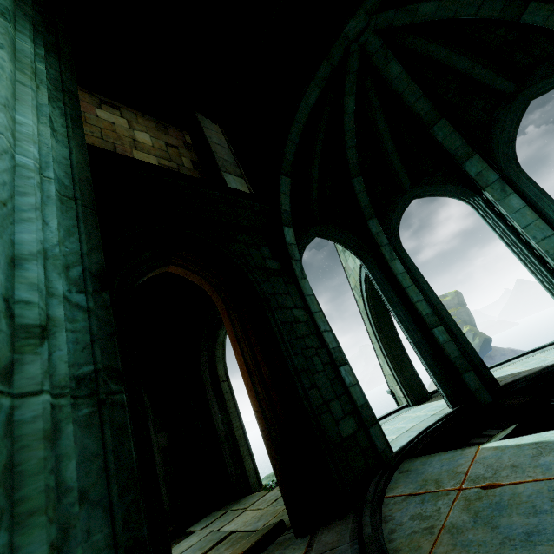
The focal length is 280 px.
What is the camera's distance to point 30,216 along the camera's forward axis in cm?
65

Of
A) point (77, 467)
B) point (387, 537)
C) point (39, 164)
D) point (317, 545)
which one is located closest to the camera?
point (77, 467)

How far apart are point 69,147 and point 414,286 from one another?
813cm

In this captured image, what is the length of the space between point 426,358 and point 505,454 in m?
3.48

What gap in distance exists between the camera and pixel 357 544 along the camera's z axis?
3163mm

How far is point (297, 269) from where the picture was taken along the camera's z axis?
21.6 feet

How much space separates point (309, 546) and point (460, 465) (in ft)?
7.97

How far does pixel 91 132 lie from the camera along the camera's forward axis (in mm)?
5121

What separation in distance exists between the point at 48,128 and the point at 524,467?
17.1ft

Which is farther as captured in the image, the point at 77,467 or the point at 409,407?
the point at 409,407

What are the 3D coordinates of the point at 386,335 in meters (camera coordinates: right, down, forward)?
(3.94, 2.10, 9.93)

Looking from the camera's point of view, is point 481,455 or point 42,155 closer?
point 42,155

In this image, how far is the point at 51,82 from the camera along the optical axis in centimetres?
110

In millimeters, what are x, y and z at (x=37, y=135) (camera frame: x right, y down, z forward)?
(-694, -412, 807)

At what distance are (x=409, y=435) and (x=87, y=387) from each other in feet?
24.8

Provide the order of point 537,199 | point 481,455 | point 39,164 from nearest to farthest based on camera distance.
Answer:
1. point 39,164
2. point 481,455
3. point 537,199

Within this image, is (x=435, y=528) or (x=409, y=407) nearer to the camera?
(x=435, y=528)

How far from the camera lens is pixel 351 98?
701 centimetres

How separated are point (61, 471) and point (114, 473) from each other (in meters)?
0.12

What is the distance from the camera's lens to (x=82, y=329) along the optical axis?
68 cm

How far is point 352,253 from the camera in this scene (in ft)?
29.1

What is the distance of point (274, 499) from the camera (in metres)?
6.04

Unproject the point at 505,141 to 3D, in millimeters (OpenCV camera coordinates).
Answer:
(5991, -3553, 7259)
